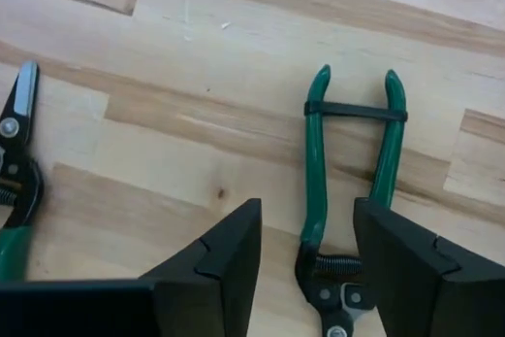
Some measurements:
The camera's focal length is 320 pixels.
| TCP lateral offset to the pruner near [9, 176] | Left: 0.156 meters |
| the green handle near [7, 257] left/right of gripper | Left |
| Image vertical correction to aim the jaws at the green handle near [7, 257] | Down |
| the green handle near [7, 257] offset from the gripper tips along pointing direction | 0.037 meters |
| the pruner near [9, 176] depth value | 0.165 meters |
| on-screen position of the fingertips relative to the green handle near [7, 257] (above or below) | Above |
